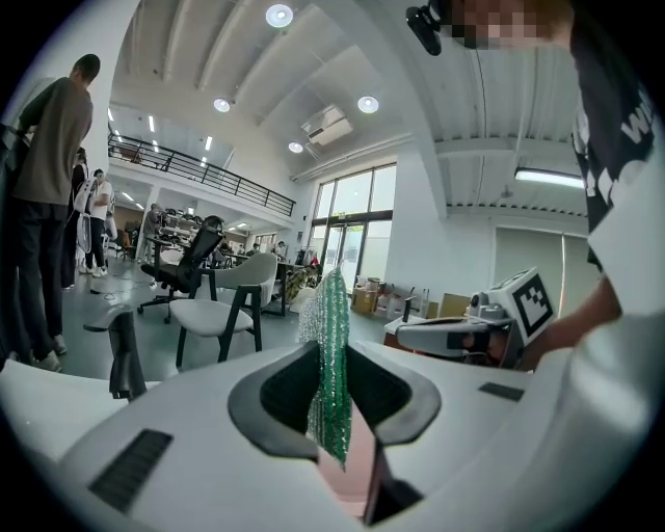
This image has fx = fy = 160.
Estimate the distance between the camera and the point at column 409, row 194. Use feet. Return JSON. -> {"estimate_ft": 11.5}
Checking: how far is the scrubber at column 330, row 364 from my camera right now? Use feet. Return JSON. -> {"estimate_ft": 0.3}
What's the distance between the point at column 319, row 174 and the scrubber at column 330, row 364? Use feet. Return JSON. -> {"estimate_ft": 21.3}
Could you estimate how far the point at column 341, row 227 is from the camera? Use feet. Return JSON. -> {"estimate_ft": 16.8}
Tell me the distance between the camera and the point at column 319, row 174. Use feet. Return JSON. -> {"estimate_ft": 18.0}
Could you estimate how far the point at column 369, row 161 is from the camera? Use feet. Return JSON. -> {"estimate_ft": 14.0}
how far is it the point at column 316, row 378 to the point at column 353, row 233
Use feet. Return JSON. -> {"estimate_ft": 16.1}
